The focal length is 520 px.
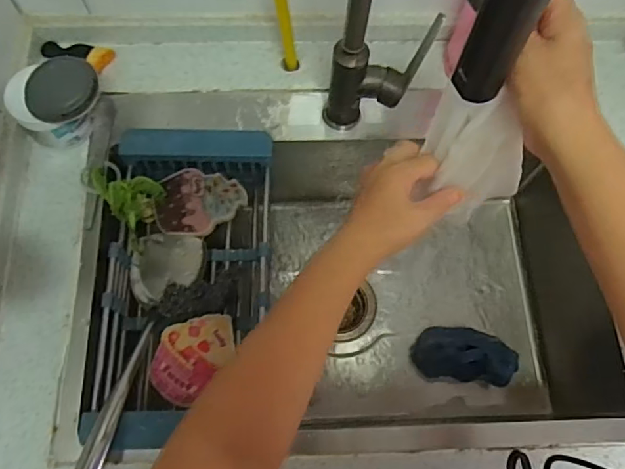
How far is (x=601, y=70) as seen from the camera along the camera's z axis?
2.437 ft

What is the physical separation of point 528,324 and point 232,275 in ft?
1.502

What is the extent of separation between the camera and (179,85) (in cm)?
70.0

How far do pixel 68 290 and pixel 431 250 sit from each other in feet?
1.738

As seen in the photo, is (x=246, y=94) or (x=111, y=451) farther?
(x=246, y=94)

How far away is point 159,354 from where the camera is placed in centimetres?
62.2

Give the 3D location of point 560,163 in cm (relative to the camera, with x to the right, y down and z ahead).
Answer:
(16.3, -4.6, 33.9)

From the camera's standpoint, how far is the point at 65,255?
615 millimetres

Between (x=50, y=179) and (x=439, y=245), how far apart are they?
57.3 centimetres

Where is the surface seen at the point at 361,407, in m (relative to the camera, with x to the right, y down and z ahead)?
(0.073, 0.257, 0.767)

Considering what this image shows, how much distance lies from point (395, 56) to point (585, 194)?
46.6 cm

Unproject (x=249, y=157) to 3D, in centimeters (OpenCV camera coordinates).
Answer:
(-8.4, -10.1, 68.6)

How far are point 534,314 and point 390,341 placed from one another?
0.228m

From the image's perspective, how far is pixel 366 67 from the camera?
59.4cm

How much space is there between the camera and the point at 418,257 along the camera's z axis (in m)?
0.823

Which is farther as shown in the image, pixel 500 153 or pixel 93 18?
pixel 93 18

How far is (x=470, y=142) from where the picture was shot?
0.425 meters

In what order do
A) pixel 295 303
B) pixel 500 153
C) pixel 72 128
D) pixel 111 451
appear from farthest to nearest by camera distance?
pixel 72 128 → pixel 111 451 → pixel 500 153 → pixel 295 303

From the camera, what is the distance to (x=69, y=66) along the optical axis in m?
0.594

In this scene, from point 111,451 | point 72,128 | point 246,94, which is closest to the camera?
point 111,451

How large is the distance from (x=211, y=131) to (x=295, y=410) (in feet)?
1.370

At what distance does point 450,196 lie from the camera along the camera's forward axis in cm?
47.5

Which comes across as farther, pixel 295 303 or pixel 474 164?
pixel 474 164
